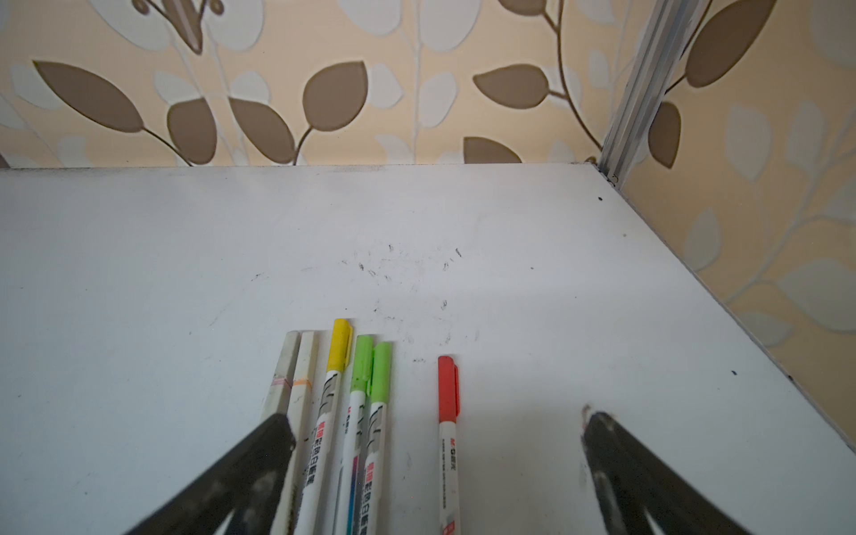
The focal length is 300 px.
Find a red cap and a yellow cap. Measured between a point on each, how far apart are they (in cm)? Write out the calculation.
Red cap: pixel (447, 370), depth ≈ 20.5 cm
Yellow cap: pixel (343, 331), depth ≈ 22.8 cm
Difference across the image ≈ 8.1 cm
Depth difference = 22.8 - 20.5 = 2.3 cm
Total distance = sqrt(difference across the image^2 + depth difference^2) = sqrt(8.1^2 + 2.3^2) = 8.4 cm
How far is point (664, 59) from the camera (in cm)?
39.0
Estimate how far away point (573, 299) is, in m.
0.266
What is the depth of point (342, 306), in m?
0.259
